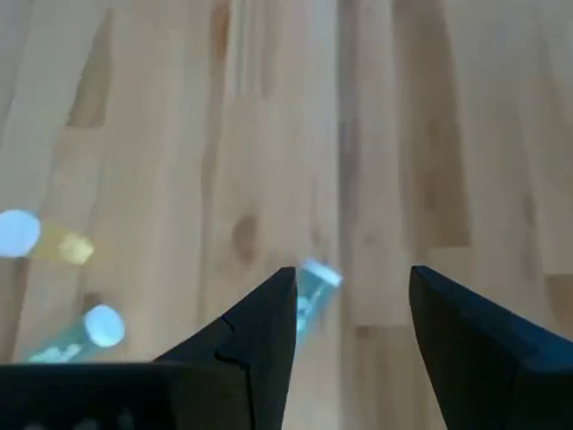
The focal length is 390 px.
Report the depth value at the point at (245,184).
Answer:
27.8 cm from the camera.
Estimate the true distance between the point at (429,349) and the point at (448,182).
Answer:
My estimate is 19.1 cm.
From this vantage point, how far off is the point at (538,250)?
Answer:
23.3 cm, roughly.
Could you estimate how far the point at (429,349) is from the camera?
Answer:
It's 8.8 cm away.
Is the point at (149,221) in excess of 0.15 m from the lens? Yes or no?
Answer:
yes
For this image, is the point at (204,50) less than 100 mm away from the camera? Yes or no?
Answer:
no
